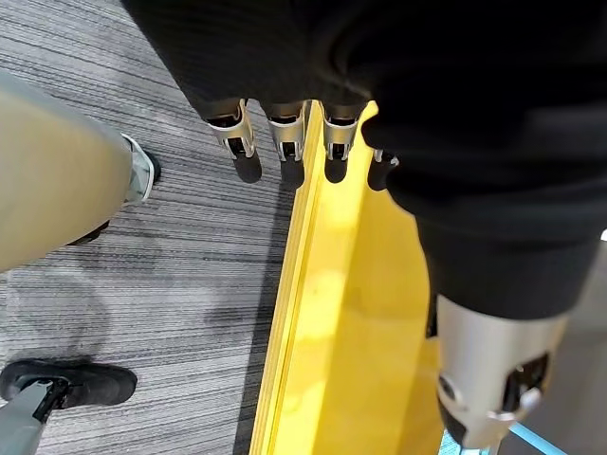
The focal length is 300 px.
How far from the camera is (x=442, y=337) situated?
70mm

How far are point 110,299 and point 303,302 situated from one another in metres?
0.331

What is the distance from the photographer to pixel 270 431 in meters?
0.462

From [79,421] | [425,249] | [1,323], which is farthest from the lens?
[79,421]

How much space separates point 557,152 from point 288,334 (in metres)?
0.445

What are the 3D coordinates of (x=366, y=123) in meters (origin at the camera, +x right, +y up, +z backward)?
(0.013, 0.027, -0.067)

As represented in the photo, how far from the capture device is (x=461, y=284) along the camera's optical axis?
0.061 meters

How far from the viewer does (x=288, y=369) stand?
1.509 feet

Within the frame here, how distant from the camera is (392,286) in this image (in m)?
0.555

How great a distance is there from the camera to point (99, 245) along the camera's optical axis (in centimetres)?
48.4

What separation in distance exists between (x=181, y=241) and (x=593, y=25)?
0.567 meters

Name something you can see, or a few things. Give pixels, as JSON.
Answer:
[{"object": "yellow table", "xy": [322, 313]}]

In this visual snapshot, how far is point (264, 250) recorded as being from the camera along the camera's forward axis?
0.613 metres

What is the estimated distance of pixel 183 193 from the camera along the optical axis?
52.6 cm

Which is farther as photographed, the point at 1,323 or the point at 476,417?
the point at 1,323

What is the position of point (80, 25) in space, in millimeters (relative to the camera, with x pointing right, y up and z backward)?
(-339, 324, -434)

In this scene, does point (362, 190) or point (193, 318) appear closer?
point (362, 190)

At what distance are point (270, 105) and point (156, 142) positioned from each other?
18.26 inches
